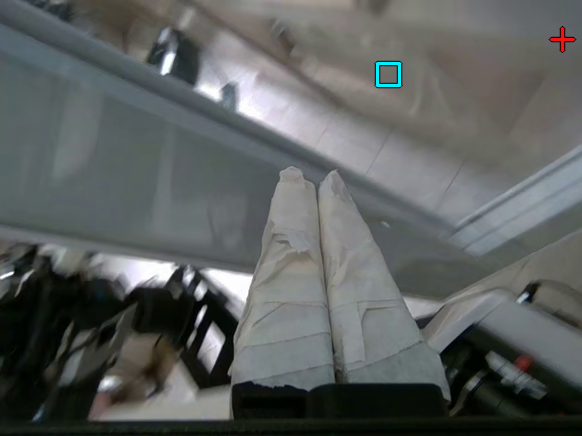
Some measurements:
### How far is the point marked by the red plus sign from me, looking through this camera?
34.6 centimeters

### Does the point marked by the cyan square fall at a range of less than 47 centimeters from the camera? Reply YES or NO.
NO

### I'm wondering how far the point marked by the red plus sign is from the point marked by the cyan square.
74.9 centimeters

